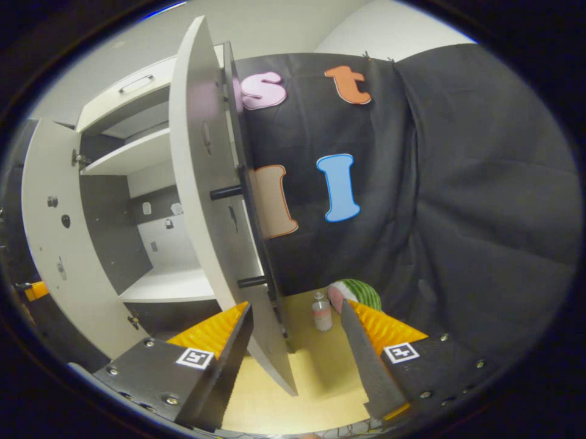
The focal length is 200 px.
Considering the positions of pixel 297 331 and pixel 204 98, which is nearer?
pixel 204 98

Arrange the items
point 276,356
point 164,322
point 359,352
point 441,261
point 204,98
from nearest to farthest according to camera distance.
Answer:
1. point 359,352
2. point 204,98
3. point 276,356
4. point 164,322
5. point 441,261

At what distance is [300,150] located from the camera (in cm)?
72.6

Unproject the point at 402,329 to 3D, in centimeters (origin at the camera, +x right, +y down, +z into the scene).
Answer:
(6.3, 7.1, 8.3)

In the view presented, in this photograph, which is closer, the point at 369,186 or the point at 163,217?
the point at 163,217

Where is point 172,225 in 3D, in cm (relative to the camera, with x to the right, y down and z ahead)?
(-43.8, 2.4, 61.8)

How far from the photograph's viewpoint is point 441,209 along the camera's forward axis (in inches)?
24.72

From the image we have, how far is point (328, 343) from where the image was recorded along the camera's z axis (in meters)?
0.533

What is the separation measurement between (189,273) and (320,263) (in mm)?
546

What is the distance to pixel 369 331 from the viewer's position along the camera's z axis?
8.8 cm

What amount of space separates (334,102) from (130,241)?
1018 mm

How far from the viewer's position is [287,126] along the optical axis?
2.310 ft

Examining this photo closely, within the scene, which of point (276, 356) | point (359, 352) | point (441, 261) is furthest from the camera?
point (441, 261)

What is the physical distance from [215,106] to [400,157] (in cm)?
73.6

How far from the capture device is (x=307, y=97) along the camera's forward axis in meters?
0.676

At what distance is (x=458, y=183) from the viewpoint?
20.33 inches

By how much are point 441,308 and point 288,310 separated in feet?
2.539

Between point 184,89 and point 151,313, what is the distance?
754 millimetres

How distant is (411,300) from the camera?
0.919m

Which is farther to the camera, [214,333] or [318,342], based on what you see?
[318,342]

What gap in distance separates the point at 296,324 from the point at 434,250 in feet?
2.259

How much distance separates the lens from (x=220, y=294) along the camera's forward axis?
0.146 m

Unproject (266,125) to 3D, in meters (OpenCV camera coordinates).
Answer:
(-0.106, -0.430, 0.701)
